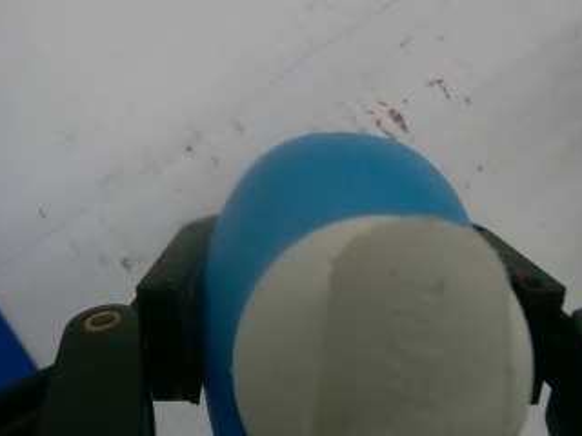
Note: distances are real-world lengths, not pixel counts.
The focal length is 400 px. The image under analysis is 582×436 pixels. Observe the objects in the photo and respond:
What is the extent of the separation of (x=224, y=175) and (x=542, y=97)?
19.7 centimetres

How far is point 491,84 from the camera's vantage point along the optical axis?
9.33 inches

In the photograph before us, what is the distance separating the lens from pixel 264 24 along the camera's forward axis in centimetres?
23.8

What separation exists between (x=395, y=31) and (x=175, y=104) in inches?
5.50

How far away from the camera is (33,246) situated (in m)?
0.229

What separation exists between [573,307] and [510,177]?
8.6cm

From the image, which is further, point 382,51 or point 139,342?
point 382,51

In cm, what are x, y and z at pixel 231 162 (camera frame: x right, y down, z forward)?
(-3.5, -3.3, 23.3)

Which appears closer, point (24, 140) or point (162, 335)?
point (162, 335)

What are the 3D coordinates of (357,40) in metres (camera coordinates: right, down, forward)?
(0.040, -0.107, 0.238)

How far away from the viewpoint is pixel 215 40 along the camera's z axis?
0.777ft

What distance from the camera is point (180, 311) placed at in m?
0.074

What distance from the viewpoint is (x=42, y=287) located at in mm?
228

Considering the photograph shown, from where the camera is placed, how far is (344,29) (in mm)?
238

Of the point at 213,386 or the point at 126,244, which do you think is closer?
the point at 213,386

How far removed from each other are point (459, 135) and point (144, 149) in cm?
18.7

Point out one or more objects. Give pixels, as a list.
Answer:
- bottle (333, 191)

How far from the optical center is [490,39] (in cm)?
23.8
